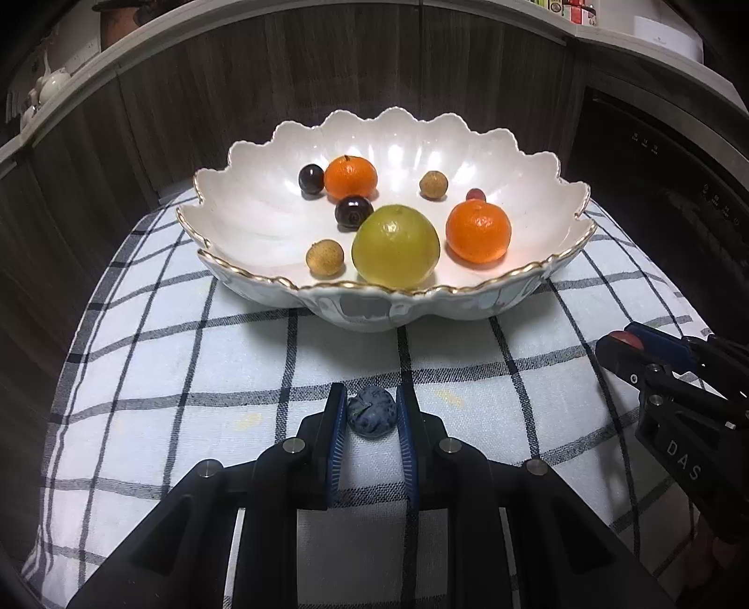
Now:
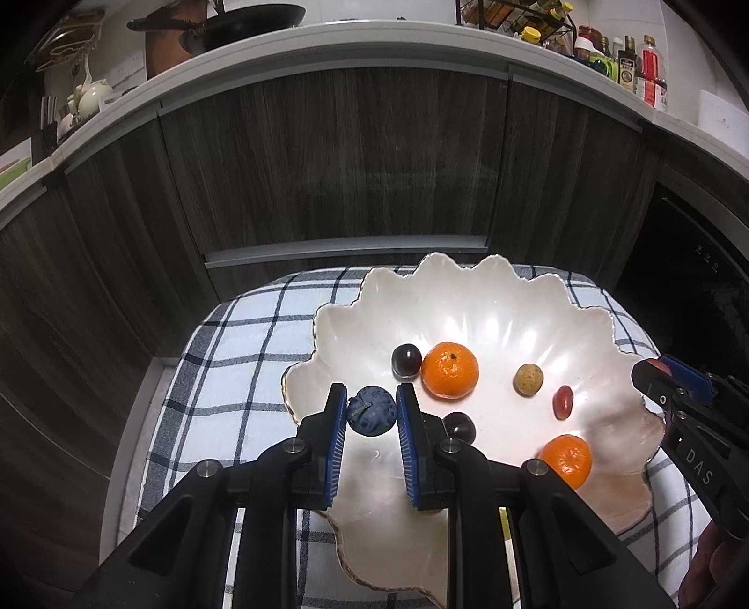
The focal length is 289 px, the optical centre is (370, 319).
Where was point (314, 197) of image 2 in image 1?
[251, 117]
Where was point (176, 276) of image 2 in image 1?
[134, 217]
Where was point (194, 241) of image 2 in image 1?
[149, 179]
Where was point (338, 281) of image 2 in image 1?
hidden
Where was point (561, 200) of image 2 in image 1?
[487, 100]
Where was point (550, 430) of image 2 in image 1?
hidden
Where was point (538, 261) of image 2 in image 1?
hidden
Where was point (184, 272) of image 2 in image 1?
[141, 211]
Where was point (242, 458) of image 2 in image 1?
[166, 281]
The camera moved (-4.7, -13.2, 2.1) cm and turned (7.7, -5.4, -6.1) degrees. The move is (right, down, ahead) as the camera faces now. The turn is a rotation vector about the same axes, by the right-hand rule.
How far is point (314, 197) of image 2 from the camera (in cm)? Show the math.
In image 1: (251, 117)
Lens distortion: too large to triangulate
Depth by eye ≈ 46.0 cm
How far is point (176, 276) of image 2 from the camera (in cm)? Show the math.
In image 1: (134, 217)
Lens distortion: too large to triangulate
Depth by eye ≈ 55.0 cm
